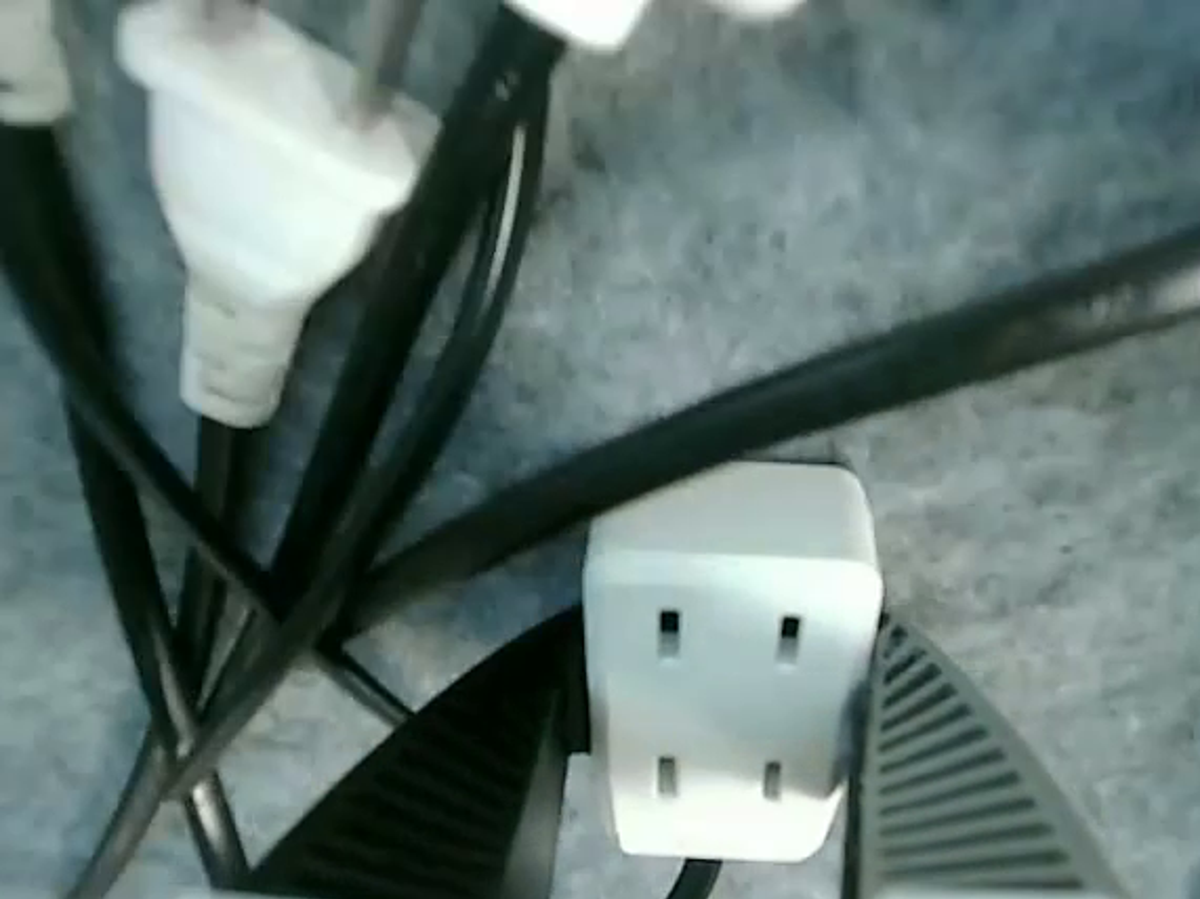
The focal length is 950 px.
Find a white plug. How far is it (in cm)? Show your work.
Location: (730, 582)
Edge pixels: (587, 661), (869, 661)
Size in pixels = 869 - 587 = 282 px
True size ≈ 3.5 cm
Distance from the camera = focal length · true size / size in pixels = 950 · 3.5 / 282 = 11.8 cm
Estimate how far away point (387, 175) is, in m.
0.103
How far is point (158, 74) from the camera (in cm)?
9.6
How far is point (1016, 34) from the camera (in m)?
0.108
